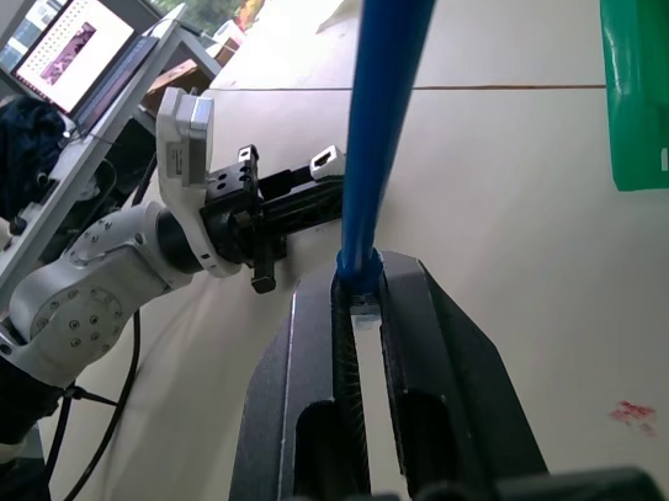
Query: How far into the scene is the spot at pixel (388, 348), counting from the camera?
Result: approx. 71 mm
Query: How much farther than the spot at pixel (635, 42) is the spot at pixel (109, 496) from the camera?
Result: approx. 157 mm
Query: Say how far the spot at pixel (109, 496) is from the spot at pixel (388, 348).
Result: approx. 332 mm
Query: distance from camera to the spot at pixel (531, 441)?
Result: approx. 62 mm
Query: Say the depth of the spot at pixel (663, 118).
Result: approx. 158 mm
Query: Please identify which of the spot at pixel (238, 325) and the spot at pixel (340, 355) is nearest the camera.
Result: the spot at pixel (340, 355)
Query: Judging from the image, how far is the spot at pixel (340, 355) from the spot at pixel (531, 441)?
Result: approx. 28 mm
